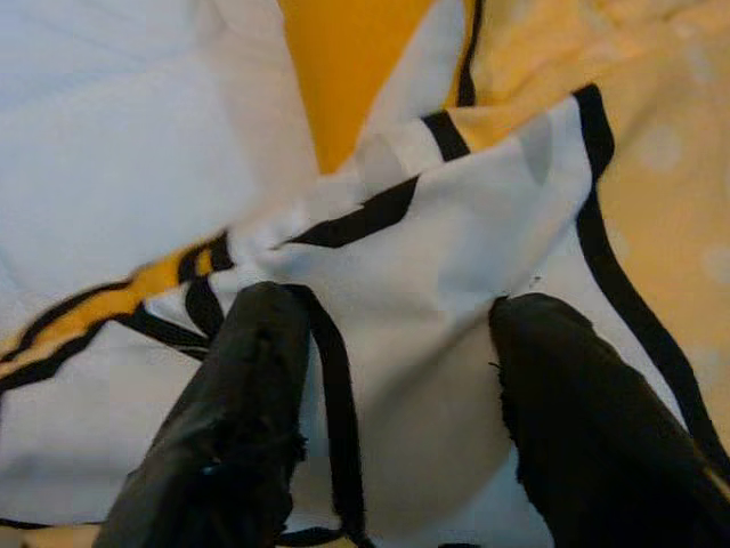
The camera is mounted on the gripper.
Which of pixel (621, 408) and pixel (477, 251) is the camera farther from? pixel (477, 251)
What depth does the camera see pixel (700, 370) at? Use inches. Just the number. 4.0
At what distance from the camera does pixel (230, 305) appear? Use inches. Just the number. 3.8
How far is pixel (424, 296) from where the picture was taken? Use inches. Just the number. 3.8
What's the as-the-crow-flies distance from pixel (477, 251) to pixel (375, 378)? Use inches. Just the number. 1.4
Can you tell how far pixel (597, 313) is from the camera? Use inches. Just the number. 4.0
Could you estimate how far pixel (375, 378) is from the camera? Use inches. Just the number. 3.8
From pixel (597, 313), how far is pixel (700, 370)? Use inches. Just the number. 1.0
